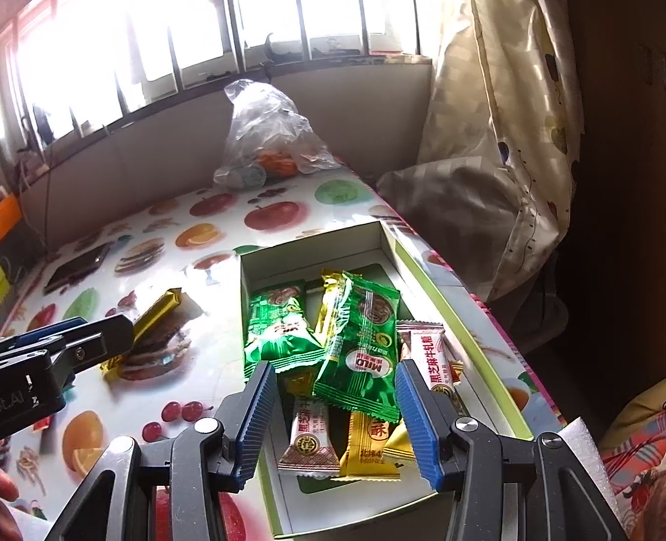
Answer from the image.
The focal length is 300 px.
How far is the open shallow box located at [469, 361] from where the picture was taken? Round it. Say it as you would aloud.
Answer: eighteen centimetres
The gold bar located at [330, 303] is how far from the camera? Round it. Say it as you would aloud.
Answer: twenty-three centimetres
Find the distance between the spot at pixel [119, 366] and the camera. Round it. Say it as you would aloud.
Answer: twenty-three centimetres
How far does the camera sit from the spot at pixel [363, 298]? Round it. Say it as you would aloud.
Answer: twenty-three centimetres
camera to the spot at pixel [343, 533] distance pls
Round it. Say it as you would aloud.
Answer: twelve centimetres
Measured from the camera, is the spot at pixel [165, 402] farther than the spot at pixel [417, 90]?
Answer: no
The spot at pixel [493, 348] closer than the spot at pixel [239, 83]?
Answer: yes
